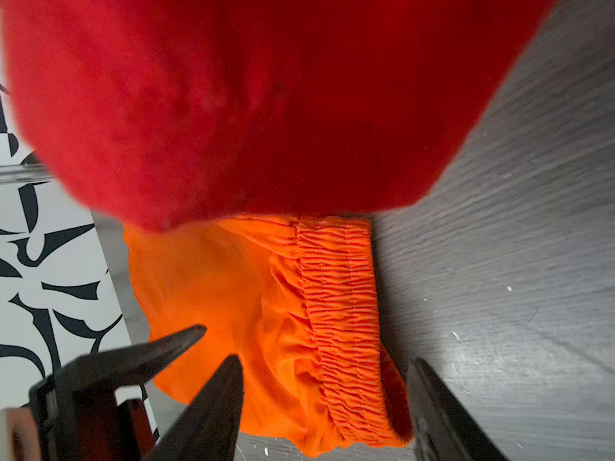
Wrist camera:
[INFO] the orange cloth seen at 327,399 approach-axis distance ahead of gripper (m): 0.063
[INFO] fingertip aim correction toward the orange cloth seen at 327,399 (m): right 0.003 / down 0.114
